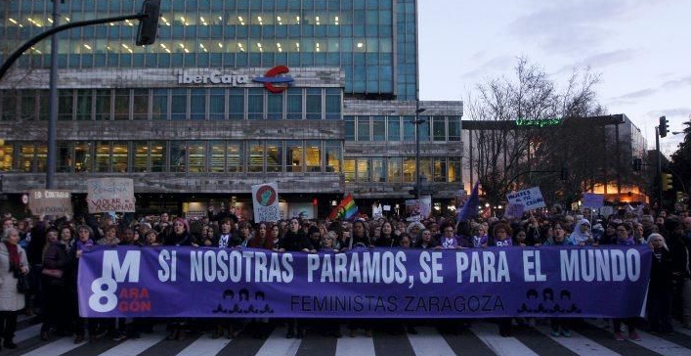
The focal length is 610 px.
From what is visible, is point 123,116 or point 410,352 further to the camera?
point 123,116

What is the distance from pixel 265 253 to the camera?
31.5 feet

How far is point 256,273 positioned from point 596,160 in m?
47.0

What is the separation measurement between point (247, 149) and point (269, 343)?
117 ft

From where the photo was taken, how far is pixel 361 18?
66531 millimetres

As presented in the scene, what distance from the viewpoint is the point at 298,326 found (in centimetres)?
962

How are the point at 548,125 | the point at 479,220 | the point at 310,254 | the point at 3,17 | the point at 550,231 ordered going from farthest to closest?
the point at 548,125
the point at 3,17
the point at 479,220
the point at 550,231
the point at 310,254

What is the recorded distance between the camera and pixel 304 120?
43857 millimetres

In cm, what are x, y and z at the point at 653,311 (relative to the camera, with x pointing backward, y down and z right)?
(-966, 213, 492)

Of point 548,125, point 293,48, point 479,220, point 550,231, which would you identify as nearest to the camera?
point 550,231

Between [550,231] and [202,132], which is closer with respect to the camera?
[550,231]

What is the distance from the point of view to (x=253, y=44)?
63.8 m

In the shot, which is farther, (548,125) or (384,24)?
(384,24)

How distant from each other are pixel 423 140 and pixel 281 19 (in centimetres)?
2118

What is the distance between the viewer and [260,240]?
1149 centimetres

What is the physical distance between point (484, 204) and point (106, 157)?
2682cm

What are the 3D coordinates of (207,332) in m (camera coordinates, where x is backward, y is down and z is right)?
(-9.91, 2.50, -2.23)

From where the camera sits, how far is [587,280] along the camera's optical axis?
956 cm

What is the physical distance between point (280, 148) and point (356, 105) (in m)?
14.0

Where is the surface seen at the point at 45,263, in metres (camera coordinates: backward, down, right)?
(-9.32, 1.30, -4.56)

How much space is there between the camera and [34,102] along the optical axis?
42.5 metres

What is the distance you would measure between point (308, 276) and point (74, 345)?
356 cm

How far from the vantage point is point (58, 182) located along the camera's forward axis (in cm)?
4326
